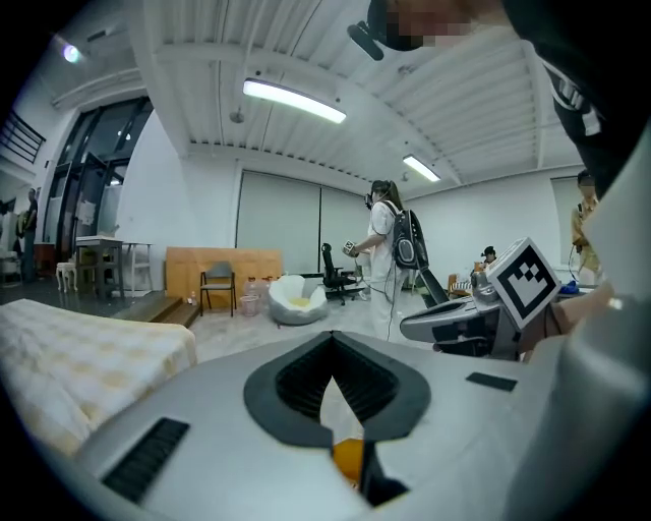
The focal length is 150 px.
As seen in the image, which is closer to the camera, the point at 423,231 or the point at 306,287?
the point at 306,287

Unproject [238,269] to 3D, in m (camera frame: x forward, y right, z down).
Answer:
(2.382, -1.510, 0.252)

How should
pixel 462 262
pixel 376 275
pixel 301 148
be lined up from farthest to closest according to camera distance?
pixel 462 262 → pixel 301 148 → pixel 376 275

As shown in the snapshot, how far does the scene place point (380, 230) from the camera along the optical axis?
3.644 ft

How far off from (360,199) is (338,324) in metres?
3.26

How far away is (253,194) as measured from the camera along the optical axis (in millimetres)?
2730

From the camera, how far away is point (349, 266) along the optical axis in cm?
383.0

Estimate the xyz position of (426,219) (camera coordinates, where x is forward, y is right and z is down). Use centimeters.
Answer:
(380.1, 275.1, -97.6)

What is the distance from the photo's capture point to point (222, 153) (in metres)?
2.18

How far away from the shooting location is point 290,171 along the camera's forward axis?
286.7 cm

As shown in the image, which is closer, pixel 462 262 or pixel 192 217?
pixel 192 217

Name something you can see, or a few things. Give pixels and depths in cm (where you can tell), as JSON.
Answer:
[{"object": "bin", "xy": [347, 459]}, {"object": "white beanbag", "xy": [296, 300], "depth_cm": 209.2}]

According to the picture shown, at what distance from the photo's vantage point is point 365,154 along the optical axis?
262.7 cm

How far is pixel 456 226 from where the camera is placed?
3128 mm

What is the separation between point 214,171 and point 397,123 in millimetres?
3078

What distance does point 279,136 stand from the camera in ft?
7.08

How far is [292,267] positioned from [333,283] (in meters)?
0.92

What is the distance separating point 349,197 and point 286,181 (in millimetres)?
1636
